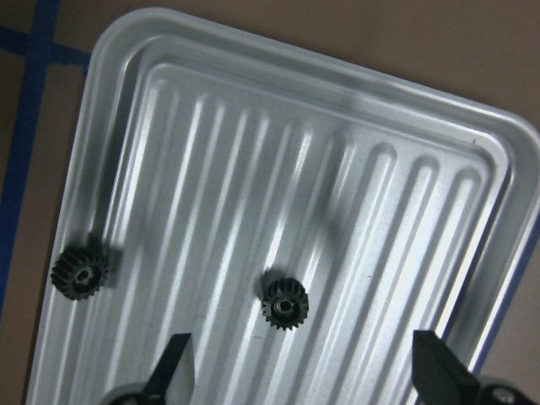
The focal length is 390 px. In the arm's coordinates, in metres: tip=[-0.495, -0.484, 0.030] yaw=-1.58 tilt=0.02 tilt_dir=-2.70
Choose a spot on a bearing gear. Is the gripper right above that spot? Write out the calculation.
Bearing gear: at (285, 307)
Where the gripper would land: (297, 323)
Gap right in the picture ~ -0.005 m
Gap up in the picture ~ 0.006 m
Picture right, in the arm's axes = (cos(yaw), sin(yaw)) = (cos(-1.58), sin(-1.58)) = (-0.009, -1.000)
Picture up, in the arm's axes = (-sin(yaw), cos(yaw)) = (1.000, -0.009)
Move = gap right * picture right + gap up * picture up = -0.005 * (-0.009, -1.000) + 0.006 * (1.000, -0.009) = (0.006, 0.005) m
Goal = tip + move = (-0.495, -0.484) + (0.006, 0.005) = (-0.489, -0.479) m
Length of the move = sqrt(0.006**2 + 0.005**2) = 0.008 m
Lined up (within 0.02 m)? 0.008 < 0.02, so yes
